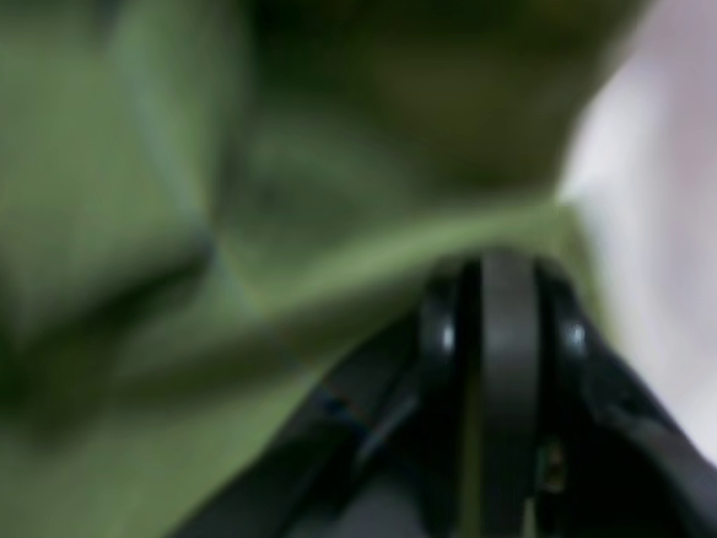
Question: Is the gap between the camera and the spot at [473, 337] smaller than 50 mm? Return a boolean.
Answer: false

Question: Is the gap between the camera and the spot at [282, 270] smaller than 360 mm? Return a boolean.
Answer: true

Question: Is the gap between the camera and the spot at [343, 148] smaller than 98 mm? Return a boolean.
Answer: false

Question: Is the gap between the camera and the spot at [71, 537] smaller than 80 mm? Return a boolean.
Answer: false

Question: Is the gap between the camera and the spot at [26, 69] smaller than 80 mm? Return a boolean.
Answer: false

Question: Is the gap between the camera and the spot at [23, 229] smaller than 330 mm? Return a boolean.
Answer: true

